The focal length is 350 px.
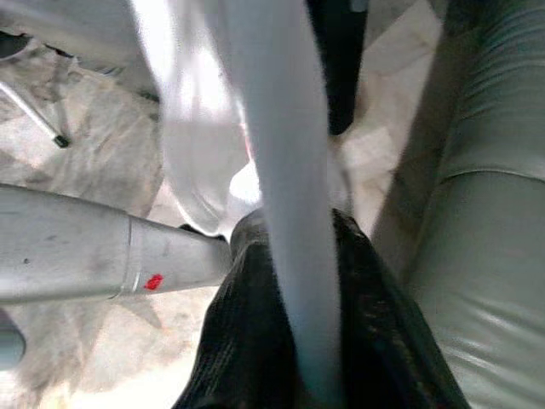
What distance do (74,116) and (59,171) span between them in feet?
0.55

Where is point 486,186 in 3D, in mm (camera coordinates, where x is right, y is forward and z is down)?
(257, 413, -17)

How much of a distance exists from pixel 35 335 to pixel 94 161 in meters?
0.47

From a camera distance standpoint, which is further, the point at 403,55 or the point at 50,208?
the point at 403,55

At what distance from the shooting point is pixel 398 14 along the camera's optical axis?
889 millimetres

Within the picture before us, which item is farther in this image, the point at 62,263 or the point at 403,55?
the point at 403,55

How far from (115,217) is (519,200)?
0.43 m

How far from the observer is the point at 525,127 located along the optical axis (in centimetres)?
40.6

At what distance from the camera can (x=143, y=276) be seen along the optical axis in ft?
1.09

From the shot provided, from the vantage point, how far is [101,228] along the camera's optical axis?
29.4 cm

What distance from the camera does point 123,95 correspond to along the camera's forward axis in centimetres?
96.7

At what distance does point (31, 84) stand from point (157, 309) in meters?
0.78

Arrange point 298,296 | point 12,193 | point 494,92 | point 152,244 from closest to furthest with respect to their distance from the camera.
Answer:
1. point 298,296
2. point 12,193
3. point 152,244
4. point 494,92

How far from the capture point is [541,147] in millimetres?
395

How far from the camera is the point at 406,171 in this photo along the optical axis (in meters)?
0.81

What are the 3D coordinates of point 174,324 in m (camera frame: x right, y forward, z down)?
(-0.241, 0.826, 0.300)

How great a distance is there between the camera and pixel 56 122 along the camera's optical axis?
0.98 metres
